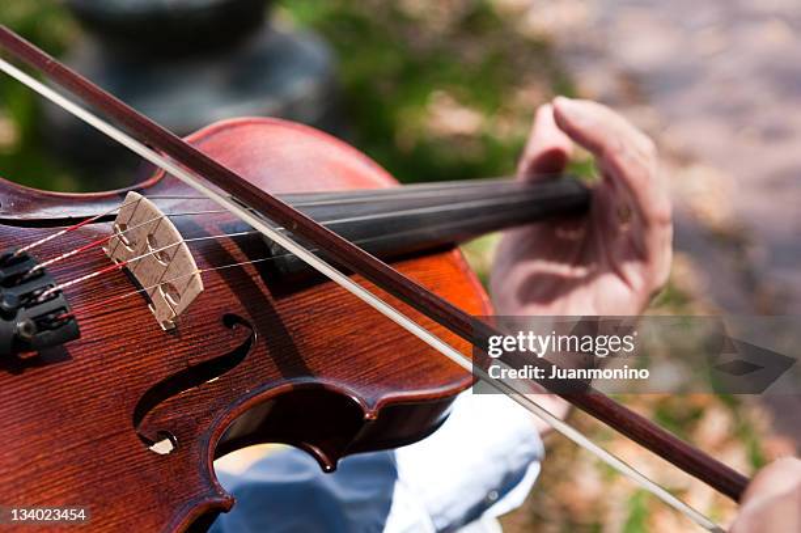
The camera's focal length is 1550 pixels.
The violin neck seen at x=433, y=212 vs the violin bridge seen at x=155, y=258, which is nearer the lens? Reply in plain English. The violin bridge, I think.
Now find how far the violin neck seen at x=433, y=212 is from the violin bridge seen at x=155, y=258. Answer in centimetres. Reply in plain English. roughly 13.5 centimetres
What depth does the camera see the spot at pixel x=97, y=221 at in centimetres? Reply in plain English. The camera is 50.1 centimetres from the spot at pixel x=97, y=221.
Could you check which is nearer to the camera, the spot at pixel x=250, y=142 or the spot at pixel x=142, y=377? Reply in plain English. The spot at pixel x=142, y=377 sits closer.
